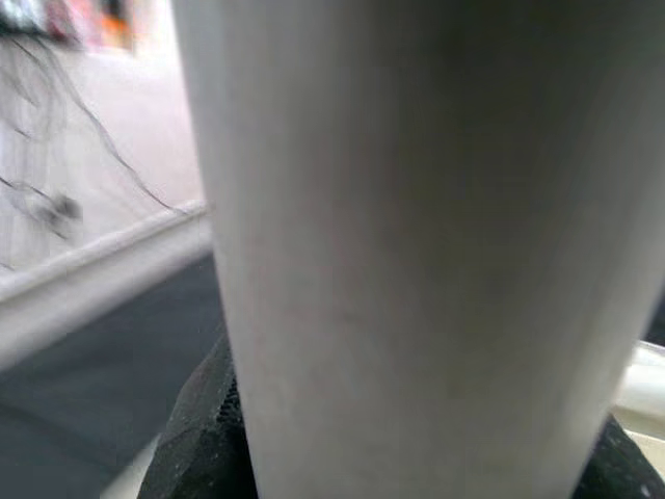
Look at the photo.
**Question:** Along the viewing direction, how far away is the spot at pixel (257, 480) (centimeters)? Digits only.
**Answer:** 6.6

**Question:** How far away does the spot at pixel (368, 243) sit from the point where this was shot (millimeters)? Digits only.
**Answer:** 44

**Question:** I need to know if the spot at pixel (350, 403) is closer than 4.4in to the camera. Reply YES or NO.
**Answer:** YES

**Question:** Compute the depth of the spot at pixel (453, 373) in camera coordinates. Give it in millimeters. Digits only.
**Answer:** 50

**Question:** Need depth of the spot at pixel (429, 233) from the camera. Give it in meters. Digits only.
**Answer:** 0.042

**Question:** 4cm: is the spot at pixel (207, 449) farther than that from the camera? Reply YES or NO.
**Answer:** YES

